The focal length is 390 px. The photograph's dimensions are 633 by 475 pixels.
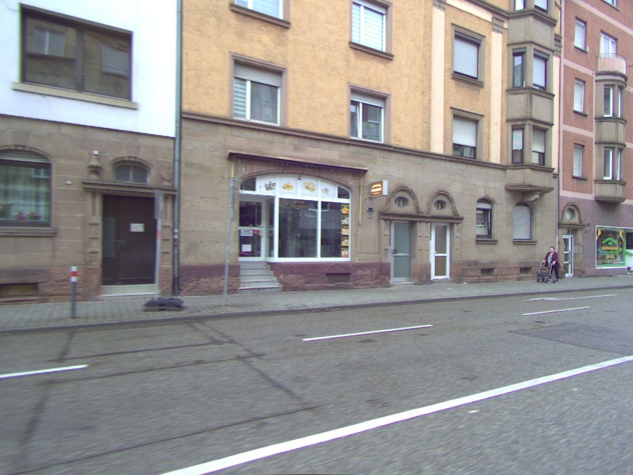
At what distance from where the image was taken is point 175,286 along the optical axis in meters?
10.5

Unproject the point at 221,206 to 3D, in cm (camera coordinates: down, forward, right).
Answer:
(-85, 1119, -274)

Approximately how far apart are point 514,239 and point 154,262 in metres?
15.4

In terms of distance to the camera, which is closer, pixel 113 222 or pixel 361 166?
pixel 113 222

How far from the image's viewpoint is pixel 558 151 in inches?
779

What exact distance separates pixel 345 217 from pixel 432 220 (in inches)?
166

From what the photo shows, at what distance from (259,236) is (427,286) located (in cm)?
616

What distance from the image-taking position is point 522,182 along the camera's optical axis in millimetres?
17329

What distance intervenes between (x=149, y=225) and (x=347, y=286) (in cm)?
651

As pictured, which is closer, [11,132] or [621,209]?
[11,132]

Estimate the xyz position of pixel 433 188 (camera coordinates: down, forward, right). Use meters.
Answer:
(-1.85, 15.38, 4.58)

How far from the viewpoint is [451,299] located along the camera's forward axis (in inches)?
462

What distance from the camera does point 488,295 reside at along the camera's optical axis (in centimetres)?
1258

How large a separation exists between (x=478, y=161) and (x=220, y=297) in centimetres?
1237

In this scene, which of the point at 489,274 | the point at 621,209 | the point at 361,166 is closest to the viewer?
the point at 361,166

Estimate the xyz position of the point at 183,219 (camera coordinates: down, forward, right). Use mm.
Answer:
(-486, 10656, -3661)

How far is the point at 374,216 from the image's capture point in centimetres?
1398

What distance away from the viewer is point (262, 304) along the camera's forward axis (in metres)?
9.38

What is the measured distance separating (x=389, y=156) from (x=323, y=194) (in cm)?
310

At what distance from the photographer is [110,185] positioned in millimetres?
9603

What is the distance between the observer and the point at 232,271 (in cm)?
1130

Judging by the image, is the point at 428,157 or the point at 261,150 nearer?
the point at 261,150

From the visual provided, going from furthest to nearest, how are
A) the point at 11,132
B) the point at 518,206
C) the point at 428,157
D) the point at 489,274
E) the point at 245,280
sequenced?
the point at 518,206 → the point at 489,274 → the point at 428,157 → the point at 245,280 → the point at 11,132
